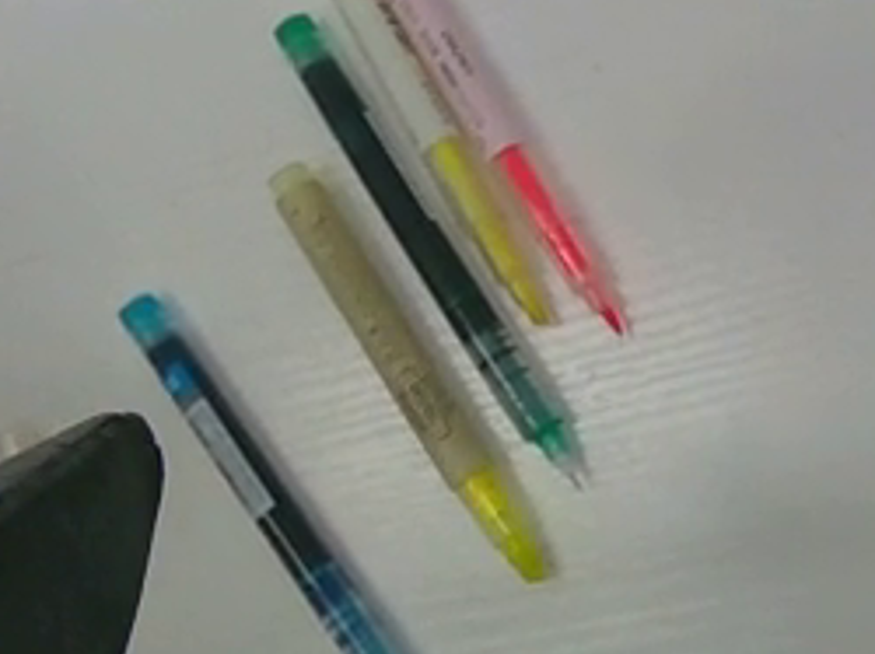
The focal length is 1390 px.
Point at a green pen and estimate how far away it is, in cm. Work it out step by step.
Location: (502, 361)
Opposite edges: (283, 20), (582, 485)
Apparent size = sqrt((582 - 283)**2 + (485 - 20)**2) = 553 px
Real size ~ 12.2 cm
Depth = focal length * real size / apparent size = 1390 * 12.2 / 553 = 30.7 cm
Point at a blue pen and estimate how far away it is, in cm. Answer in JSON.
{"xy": [323, 578], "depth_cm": 29.2}
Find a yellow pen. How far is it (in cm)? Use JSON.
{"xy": [369, 29], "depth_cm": 29.9}
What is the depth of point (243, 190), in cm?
31.2
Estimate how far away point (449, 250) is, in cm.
29.1
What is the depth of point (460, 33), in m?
0.300
